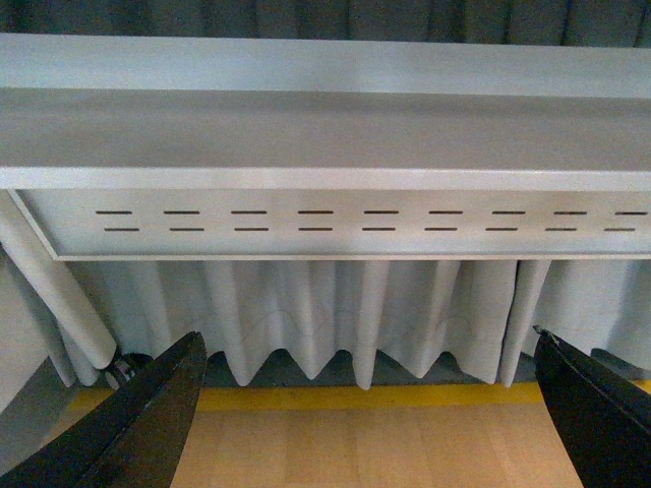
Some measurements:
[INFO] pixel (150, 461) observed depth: 7.5 centimetres
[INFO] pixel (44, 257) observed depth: 53.0 centimetres
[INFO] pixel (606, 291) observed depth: 71.1 centimetres
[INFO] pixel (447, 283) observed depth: 68.3 centimetres
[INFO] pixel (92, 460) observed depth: 6.1 centimetres
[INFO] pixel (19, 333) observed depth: 61.9 centimetres
